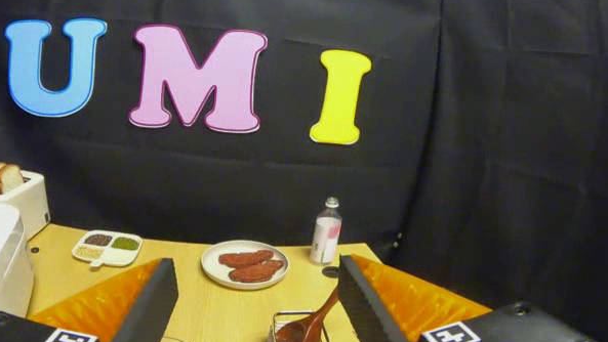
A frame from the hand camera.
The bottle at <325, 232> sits 765 mm from the camera.
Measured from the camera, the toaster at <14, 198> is 528 mm away.
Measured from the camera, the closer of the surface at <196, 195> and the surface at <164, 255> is the surface at <164, 255>.
